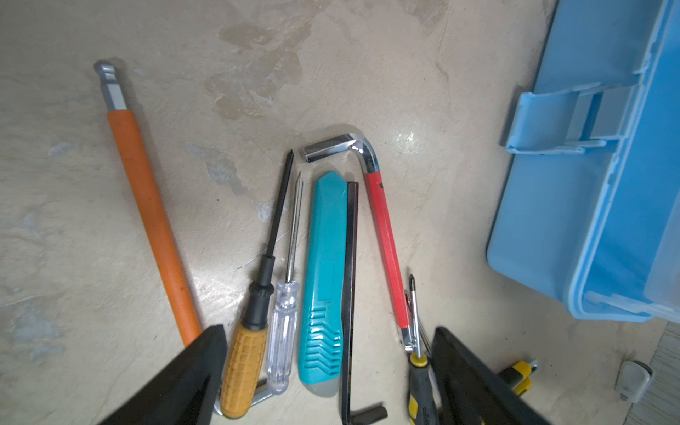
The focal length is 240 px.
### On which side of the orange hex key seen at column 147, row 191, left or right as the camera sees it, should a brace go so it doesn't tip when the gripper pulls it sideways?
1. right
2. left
1

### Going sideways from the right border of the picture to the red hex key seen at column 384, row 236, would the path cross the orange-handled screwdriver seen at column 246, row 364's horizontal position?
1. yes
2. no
2

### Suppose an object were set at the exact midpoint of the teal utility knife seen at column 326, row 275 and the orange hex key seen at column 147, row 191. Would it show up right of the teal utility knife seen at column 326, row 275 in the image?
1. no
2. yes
1

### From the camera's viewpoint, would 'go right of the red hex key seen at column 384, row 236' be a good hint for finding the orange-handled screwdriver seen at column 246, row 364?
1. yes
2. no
2

